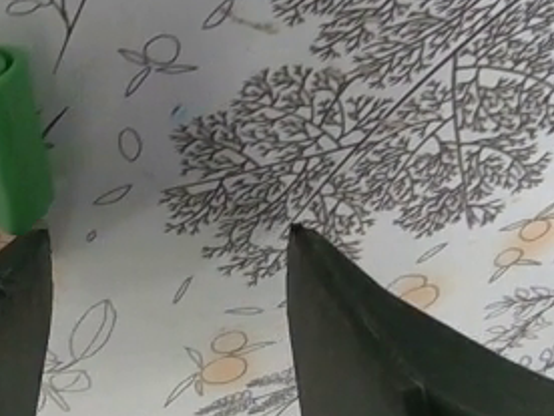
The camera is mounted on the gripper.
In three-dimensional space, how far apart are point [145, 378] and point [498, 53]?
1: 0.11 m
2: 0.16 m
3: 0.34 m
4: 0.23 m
1
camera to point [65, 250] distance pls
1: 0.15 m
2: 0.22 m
1
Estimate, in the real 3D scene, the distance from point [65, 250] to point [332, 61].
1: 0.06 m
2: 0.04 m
1
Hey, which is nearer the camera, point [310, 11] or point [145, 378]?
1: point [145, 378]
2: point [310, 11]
2
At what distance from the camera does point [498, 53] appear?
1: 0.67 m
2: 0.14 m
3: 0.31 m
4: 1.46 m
2
